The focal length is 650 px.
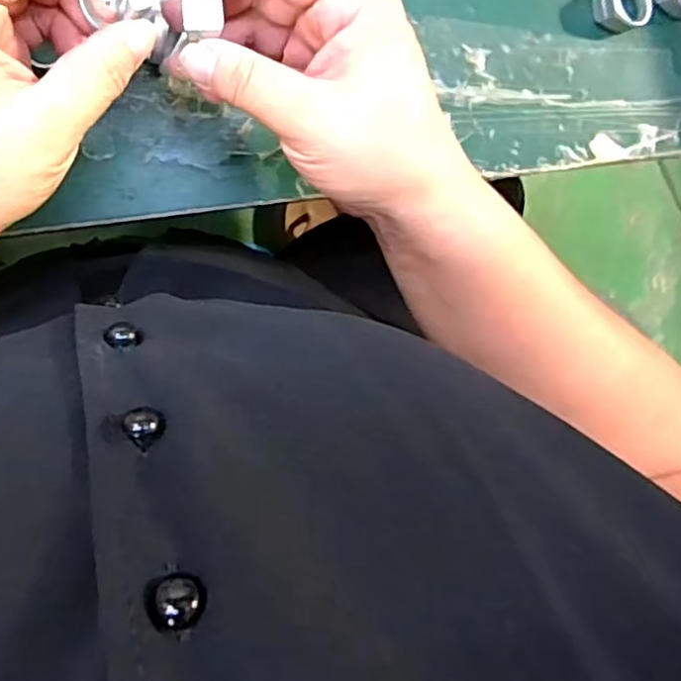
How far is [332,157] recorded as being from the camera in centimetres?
22.0

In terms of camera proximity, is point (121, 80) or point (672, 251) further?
point (672, 251)

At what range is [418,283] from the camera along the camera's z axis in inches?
10.93

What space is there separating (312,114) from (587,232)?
110.2 centimetres

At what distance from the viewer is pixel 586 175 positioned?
1182mm

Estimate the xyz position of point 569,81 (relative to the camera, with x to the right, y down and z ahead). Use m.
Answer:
(0.118, -0.136, 0.342)

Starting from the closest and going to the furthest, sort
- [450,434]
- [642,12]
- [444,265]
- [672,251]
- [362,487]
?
[362,487] → [450,434] → [444,265] → [642,12] → [672,251]

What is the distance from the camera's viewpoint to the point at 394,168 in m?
0.22

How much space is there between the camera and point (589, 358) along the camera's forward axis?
296mm

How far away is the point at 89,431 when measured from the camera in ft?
0.57

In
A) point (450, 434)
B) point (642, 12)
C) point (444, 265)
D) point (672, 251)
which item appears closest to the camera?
point (450, 434)

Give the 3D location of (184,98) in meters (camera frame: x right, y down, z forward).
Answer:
(-0.073, -0.113, 0.284)

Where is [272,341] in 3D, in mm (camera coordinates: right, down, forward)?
(-23, 0, 217)

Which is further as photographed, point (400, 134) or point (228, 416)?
point (400, 134)

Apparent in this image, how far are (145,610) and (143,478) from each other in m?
0.03

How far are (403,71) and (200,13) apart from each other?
7.5cm

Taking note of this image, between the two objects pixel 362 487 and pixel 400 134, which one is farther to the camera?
pixel 400 134

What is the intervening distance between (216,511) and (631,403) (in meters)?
0.21

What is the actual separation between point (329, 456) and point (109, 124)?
0.19 meters

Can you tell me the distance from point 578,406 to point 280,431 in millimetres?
158

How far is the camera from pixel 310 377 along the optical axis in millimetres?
205

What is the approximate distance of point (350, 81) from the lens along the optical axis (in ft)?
0.70

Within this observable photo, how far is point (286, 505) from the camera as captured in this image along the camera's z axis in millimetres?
167
